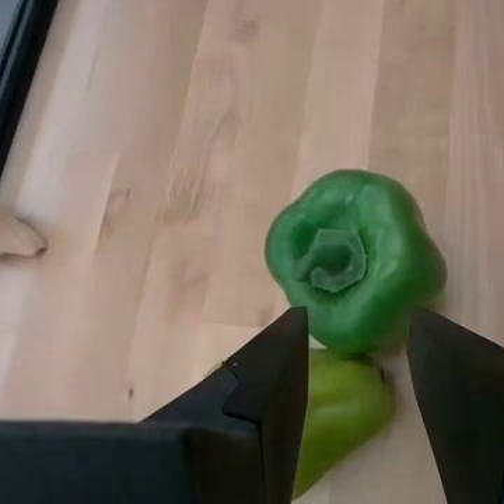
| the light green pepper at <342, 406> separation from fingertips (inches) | 4.2 |
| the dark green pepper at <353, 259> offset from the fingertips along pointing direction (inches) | 3.0 |
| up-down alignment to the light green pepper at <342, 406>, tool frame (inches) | down: 3.1 |
